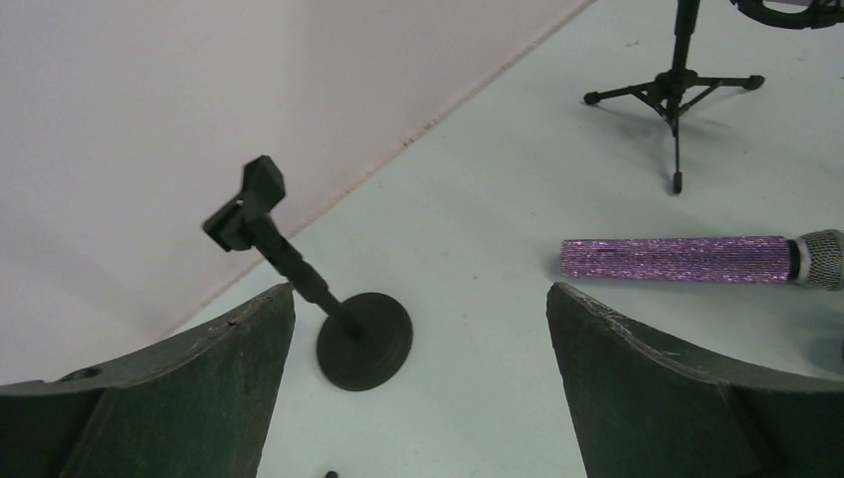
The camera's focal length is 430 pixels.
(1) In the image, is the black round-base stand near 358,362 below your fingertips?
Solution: yes
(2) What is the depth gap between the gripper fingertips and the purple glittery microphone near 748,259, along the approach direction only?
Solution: 13.5cm
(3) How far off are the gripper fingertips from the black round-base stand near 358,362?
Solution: 31.6cm
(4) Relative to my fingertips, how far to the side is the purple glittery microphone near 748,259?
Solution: 27.5cm right
